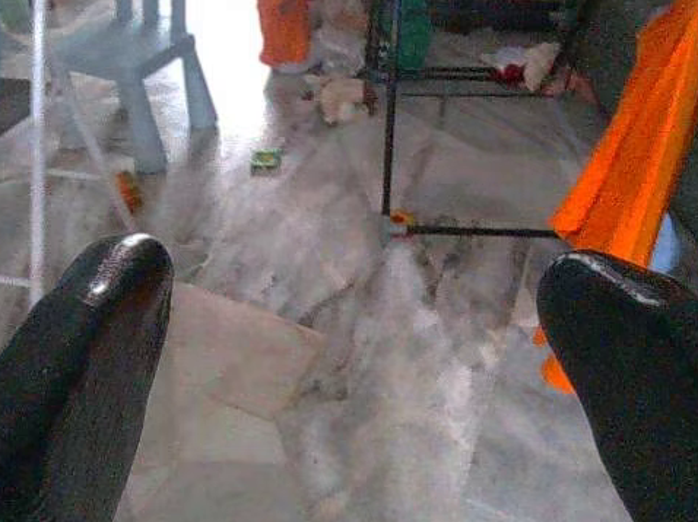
Tell me how far into the scene the point at [253, 357] sits, measured from the camera.
40.4 inches
What is the distance between the camera and the point at [316, 497]?
34.1 inches
In this picture, how far from the camera is the point at [300, 194]?
54.1 inches
I'd like the distance from the camera to the point at [513, 260].
48.8 inches
Report the depth value at the point at [286, 320].
43.0 inches
Does the gap between the lens and the point at [355, 458] exceed 20 inches?
yes
Camera-to-point at [368, 480] range?
34.9 inches
What is the Euclidean distance between the point at [368, 480] and the point at [253, 357]?
11.1 inches
